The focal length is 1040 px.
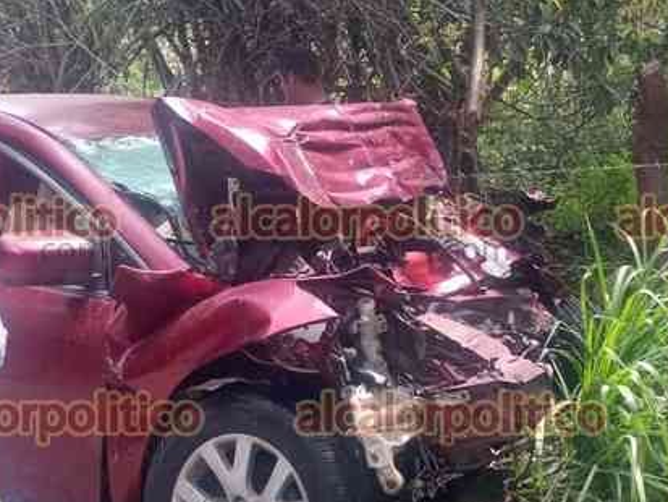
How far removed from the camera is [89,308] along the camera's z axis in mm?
3385

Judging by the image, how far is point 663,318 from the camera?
3563 millimetres

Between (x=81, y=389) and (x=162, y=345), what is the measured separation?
371 mm

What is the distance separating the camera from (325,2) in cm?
549

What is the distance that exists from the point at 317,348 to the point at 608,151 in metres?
3.98

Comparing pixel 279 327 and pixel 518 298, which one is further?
pixel 518 298

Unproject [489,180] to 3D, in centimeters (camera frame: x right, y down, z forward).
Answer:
(90, -41, 603)

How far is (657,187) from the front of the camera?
15.6ft

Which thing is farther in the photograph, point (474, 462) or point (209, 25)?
point (209, 25)

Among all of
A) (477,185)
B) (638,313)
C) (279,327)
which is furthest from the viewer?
(477,185)

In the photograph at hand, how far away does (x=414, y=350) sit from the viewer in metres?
3.20

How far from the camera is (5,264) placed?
10.5ft

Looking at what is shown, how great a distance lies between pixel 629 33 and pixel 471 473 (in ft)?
9.57

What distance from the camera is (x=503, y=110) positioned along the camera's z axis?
640 cm

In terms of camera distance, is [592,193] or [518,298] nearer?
[518,298]

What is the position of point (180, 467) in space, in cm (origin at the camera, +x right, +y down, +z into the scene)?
(-48, 68, 324)

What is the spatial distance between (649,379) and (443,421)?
81cm

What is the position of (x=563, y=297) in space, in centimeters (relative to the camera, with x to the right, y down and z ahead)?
(86, 17, 391)

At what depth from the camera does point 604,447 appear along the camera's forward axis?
3.30 meters

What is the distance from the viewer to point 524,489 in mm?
3358

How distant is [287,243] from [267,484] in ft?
2.56

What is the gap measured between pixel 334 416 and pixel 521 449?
0.71m

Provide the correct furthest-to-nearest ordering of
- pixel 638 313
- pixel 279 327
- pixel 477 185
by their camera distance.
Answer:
pixel 477 185, pixel 638 313, pixel 279 327
